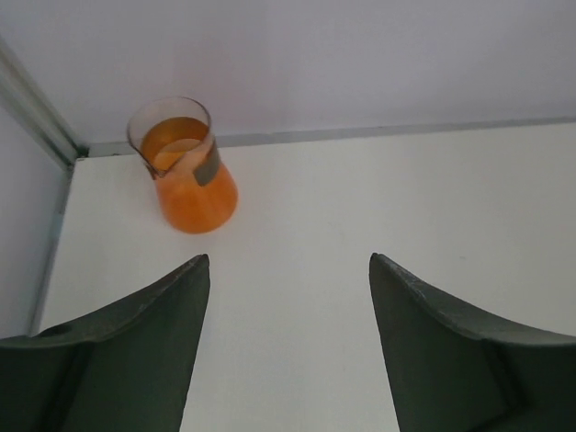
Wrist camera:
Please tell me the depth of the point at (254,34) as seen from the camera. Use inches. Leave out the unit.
13.7

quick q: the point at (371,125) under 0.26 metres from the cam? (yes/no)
no

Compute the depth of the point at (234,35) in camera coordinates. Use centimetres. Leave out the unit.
34.7

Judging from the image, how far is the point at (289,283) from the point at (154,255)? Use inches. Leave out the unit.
5.9

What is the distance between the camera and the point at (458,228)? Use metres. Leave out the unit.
0.403

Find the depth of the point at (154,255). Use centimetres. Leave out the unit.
39.2

